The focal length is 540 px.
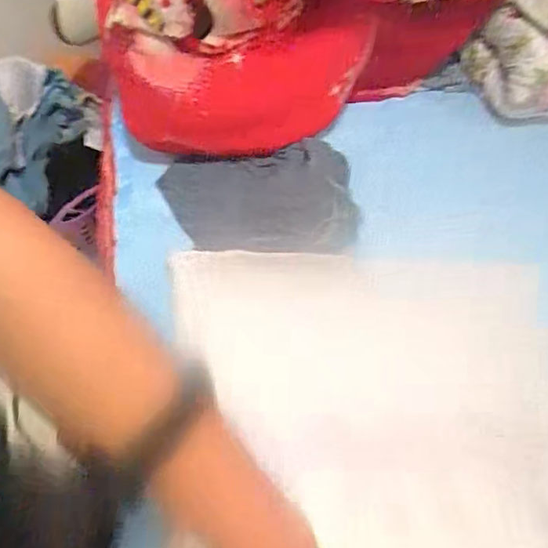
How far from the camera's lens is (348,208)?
103.8 cm

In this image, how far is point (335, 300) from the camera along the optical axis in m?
0.941

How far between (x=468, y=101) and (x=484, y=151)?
0.382ft

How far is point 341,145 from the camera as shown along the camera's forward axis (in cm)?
121.0

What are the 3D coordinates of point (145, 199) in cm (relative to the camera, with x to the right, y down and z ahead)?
(-26.0, -14.9, 108.1)

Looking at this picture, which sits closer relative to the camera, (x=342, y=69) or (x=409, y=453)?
(x=409, y=453)

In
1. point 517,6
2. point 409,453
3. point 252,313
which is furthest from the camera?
point 517,6

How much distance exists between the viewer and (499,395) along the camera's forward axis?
2.876ft

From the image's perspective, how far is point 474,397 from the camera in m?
0.879

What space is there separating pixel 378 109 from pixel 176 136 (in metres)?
0.440

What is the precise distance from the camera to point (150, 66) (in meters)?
0.952

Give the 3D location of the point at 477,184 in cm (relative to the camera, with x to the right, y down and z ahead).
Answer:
(46.7, -20.4, 126.9)

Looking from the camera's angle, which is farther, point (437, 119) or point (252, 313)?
point (437, 119)

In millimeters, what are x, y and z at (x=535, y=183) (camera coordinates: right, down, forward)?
(589, -201, 1250)

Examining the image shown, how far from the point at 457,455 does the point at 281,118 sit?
0.677m

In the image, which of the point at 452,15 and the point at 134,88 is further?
the point at 452,15

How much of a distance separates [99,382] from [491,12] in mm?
1205

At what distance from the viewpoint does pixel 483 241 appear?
130.4 cm

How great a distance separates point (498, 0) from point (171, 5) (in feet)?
2.228

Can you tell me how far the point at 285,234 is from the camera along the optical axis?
3.450 ft

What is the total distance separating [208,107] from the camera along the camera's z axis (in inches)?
38.63

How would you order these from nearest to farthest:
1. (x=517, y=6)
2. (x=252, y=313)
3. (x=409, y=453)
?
(x=409, y=453) < (x=252, y=313) < (x=517, y=6)

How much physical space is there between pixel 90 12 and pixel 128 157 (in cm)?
36.6
